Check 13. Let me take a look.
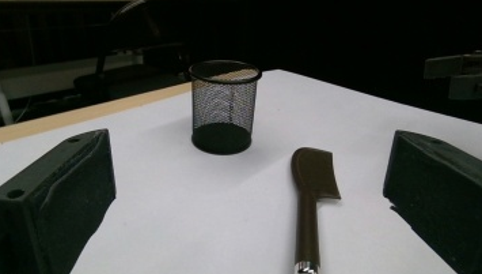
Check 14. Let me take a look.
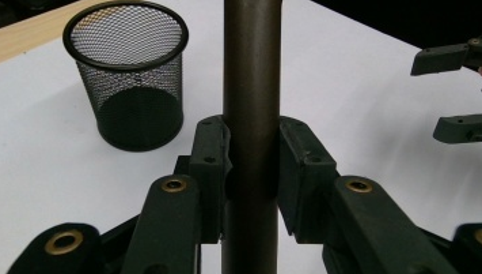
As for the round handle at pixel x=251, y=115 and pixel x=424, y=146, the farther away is pixel x=424, y=146.
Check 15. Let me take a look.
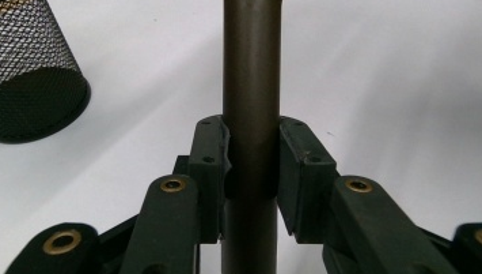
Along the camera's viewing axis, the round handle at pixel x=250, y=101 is 8.4 cm out.
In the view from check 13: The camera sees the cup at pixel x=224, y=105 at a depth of 34.7 cm.
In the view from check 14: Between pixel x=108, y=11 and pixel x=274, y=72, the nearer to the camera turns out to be pixel x=274, y=72.
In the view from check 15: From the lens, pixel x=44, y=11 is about 17.7 cm away.
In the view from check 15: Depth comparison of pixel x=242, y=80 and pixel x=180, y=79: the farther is pixel x=180, y=79.
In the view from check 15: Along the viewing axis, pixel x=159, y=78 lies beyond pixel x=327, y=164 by 17.8 cm.
